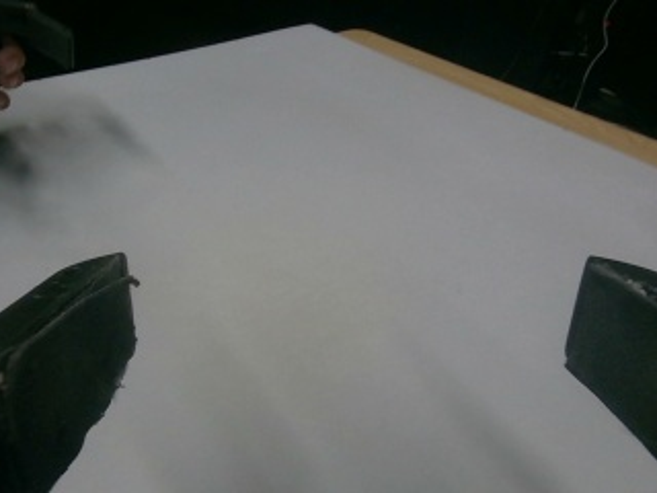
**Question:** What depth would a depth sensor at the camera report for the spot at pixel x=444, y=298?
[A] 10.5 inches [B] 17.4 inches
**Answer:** [A] 10.5 inches

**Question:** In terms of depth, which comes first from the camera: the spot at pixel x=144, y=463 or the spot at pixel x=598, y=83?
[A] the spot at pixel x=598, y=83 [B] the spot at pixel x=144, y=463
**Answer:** [B] the spot at pixel x=144, y=463

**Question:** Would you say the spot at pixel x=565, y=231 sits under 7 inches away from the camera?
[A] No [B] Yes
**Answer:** [A] No

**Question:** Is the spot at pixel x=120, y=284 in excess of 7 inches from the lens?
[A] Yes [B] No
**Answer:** [B] No

